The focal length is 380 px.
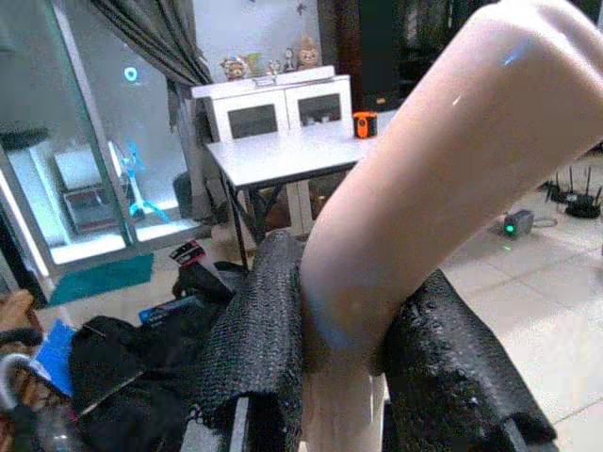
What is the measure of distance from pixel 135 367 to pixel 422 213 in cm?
102.0

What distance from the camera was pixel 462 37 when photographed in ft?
0.199

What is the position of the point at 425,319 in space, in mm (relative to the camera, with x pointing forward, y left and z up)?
(64, -21, -17)

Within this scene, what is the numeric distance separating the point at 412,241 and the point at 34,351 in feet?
3.742

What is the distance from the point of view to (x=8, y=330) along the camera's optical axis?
87.3cm

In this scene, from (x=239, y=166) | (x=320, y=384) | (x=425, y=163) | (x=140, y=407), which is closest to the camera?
(x=425, y=163)

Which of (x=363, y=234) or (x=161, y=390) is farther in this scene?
(x=161, y=390)

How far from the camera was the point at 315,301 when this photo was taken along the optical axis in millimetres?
70

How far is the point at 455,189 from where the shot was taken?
0.190 feet

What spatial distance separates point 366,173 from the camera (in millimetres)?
64

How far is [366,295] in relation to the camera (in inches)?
2.61

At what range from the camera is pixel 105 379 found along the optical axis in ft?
2.906

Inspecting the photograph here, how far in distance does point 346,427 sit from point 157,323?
1.155 m

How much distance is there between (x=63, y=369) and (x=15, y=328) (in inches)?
5.85

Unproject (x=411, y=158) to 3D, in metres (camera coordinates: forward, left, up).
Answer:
(0.058, -0.017, 0.010)

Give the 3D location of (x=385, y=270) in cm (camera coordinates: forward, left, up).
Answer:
(6.4, -1.4, -0.8)

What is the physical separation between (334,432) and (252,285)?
47mm

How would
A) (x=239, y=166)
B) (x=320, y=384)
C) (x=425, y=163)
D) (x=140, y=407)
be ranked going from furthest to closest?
(x=239, y=166) > (x=140, y=407) > (x=320, y=384) > (x=425, y=163)

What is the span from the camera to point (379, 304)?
0.067 meters

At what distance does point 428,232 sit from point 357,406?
47mm

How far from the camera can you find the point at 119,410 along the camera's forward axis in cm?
83.7

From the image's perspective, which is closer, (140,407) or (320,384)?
(320,384)

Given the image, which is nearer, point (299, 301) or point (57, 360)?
point (299, 301)
